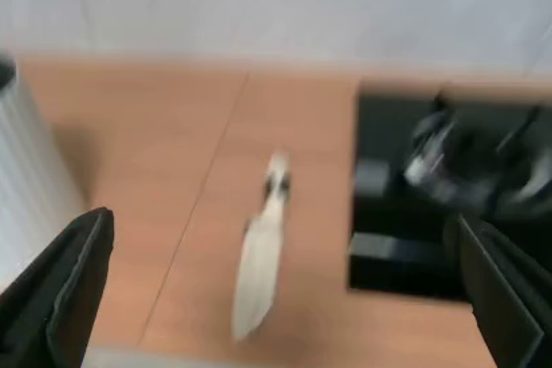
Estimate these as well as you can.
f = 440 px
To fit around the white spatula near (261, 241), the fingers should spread 3.9 centimetres.
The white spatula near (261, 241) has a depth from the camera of 45.7 centimetres.
